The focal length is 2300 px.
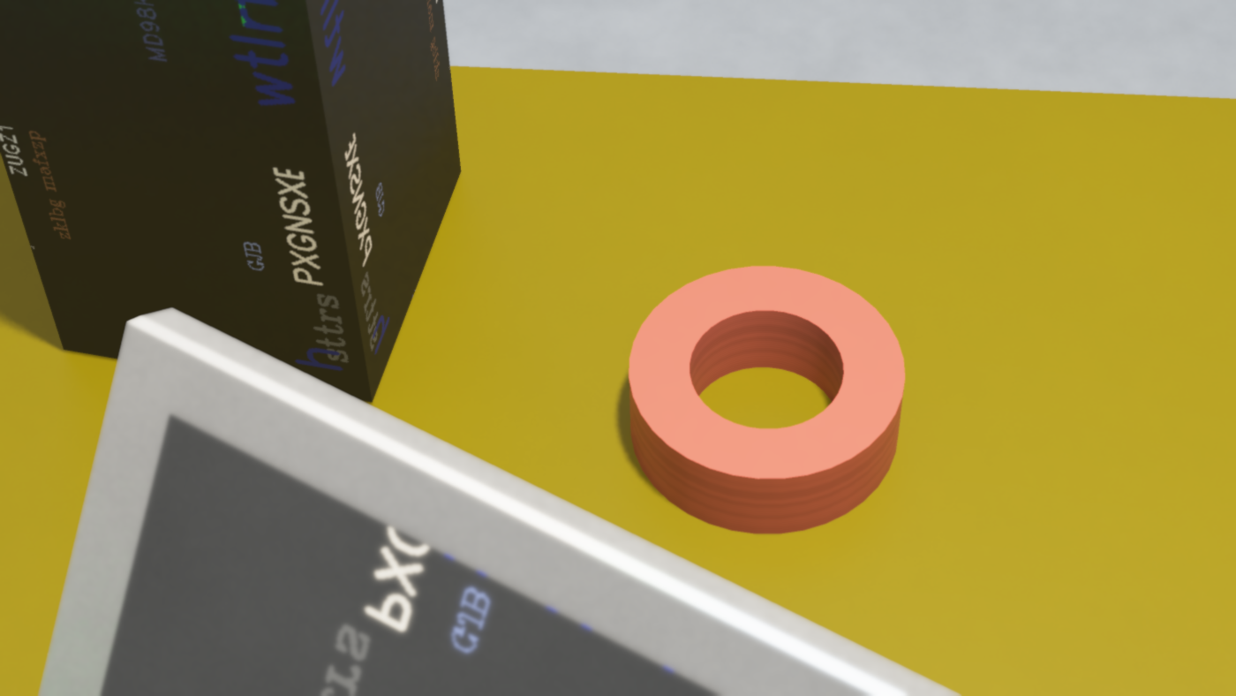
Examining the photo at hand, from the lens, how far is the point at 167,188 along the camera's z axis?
0.457 metres

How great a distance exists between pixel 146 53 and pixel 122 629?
17.7 centimetres

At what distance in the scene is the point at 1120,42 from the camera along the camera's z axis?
154.1 cm

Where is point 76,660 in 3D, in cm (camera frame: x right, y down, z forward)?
(-6.7, 3.8, 28.3)

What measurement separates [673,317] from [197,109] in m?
0.111

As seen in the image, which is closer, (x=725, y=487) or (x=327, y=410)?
(x=327, y=410)

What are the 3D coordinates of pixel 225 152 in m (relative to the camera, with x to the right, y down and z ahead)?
(-0.076, -0.038, 0.444)

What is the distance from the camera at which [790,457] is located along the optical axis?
46.0 cm

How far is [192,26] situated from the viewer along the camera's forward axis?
420mm

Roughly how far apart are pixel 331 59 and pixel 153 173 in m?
0.050

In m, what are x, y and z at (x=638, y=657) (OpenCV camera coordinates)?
(0.002, 0.033, 0.246)

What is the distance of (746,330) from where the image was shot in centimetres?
49.0

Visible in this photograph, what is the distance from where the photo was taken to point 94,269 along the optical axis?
482 millimetres

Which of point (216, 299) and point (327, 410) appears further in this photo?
point (216, 299)

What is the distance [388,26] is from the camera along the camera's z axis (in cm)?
46.1

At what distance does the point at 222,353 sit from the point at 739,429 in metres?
0.211

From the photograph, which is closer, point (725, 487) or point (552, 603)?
point (552, 603)

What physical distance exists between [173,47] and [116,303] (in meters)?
0.083

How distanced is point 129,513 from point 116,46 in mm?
175

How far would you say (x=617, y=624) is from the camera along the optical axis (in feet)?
0.812

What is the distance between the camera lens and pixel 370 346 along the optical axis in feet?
1.597
